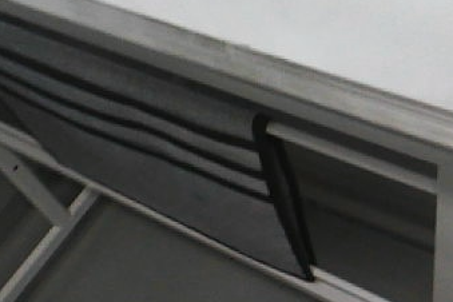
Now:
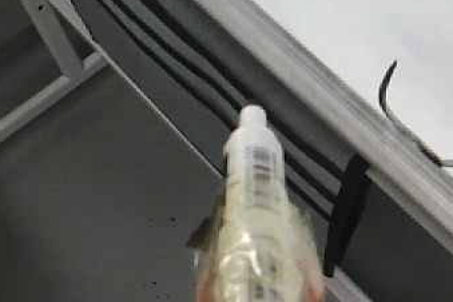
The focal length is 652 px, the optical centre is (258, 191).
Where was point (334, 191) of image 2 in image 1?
[256, 166]
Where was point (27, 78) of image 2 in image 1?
[24, 241]
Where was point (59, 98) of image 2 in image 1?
[56, 248]
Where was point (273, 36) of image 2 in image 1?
[138, 23]
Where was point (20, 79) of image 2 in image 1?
[19, 245]
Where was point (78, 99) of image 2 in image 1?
[74, 246]
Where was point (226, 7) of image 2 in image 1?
[102, 19]
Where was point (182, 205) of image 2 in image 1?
out of view
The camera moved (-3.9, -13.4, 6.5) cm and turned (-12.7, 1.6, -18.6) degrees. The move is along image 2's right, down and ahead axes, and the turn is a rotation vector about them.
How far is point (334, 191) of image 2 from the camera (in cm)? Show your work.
Match in image 1: (256, 166)
Lens distortion: small
Corrected for the turn = (256, 166) rotated by (12.7, -1.6, 18.6) degrees = (270, 18)
Shift in y = 18 - 191 = -173 px
Pixels from centre = 18 - 191 = -173 px
Depth = (focal length * move down - pixels from centre * move ahead) / shift = (652 * (-13.4) - (-173) * 6.5) / (-173) = (-8736.8 - (-1124.5)) / (-173) = -7612.3 / (-173) = 44.0 cm
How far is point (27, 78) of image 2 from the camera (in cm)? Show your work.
Match in image 1: (24, 241)
Lens distortion: small
Corrected for the turn = (24, 241) rotated by (12.7, -1.6, 18.6) degrees = (18, 15)
Shift in y = 15 - 78 = -63 px
Pixels from centre = 15 - 191 = -176 px
Depth = (focal length * move down - pixels from centre * move ahead) / shift = (652 * (-13.4) - (-176) * 6.5) / (-63) = (-8736.8 - (-1144)) / (-63) = -7592.8 / (-63) = 120.5 cm
